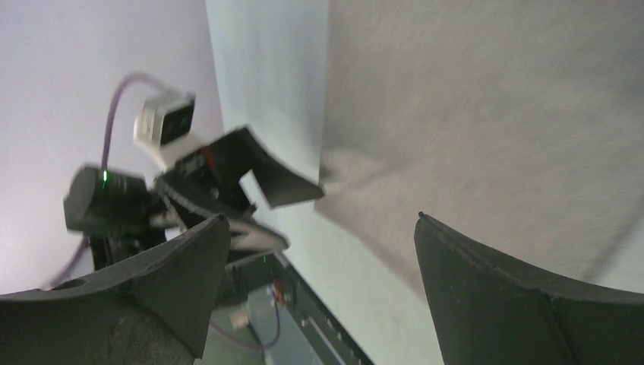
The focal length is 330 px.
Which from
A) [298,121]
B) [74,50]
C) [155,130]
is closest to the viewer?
[155,130]

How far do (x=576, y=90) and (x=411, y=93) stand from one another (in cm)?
10.7

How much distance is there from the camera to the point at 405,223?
0.289 metres

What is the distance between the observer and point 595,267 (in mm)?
170

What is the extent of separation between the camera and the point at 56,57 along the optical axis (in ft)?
1.950

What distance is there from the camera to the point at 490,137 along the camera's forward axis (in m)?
0.201

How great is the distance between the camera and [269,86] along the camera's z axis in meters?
0.463

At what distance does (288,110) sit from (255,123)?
140 millimetres

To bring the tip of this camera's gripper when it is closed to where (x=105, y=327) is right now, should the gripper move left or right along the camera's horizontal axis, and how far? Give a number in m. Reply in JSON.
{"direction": "left", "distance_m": 0.042}

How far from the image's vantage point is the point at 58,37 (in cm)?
58.4

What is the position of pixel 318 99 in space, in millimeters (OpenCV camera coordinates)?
(-7, -91, 361)

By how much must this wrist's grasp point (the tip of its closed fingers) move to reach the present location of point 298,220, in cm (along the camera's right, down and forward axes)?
(-3.9, 4.2, 35.3)

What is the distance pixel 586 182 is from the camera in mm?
163

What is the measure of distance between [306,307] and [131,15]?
642 millimetres

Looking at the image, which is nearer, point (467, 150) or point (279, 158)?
point (467, 150)

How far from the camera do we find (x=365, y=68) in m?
0.282

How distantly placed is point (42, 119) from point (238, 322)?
2.397ft

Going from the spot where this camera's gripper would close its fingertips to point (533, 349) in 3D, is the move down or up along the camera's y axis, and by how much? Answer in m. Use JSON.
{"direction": "down", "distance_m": 0.017}

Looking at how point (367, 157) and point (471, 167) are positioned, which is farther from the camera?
point (367, 157)

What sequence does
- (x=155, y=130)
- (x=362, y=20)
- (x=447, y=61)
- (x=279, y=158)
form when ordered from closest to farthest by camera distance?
(x=447, y=61) → (x=362, y=20) → (x=155, y=130) → (x=279, y=158)

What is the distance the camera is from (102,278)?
0.253ft

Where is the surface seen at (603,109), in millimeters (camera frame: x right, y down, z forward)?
(129, -34, 150)

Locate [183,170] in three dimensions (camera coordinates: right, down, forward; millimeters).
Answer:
(-133, -11, 308)

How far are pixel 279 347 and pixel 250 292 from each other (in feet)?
0.976

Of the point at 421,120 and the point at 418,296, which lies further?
the point at 418,296

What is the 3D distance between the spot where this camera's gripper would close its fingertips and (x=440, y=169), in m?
0.129

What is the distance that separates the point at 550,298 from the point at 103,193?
35.5 centimetres
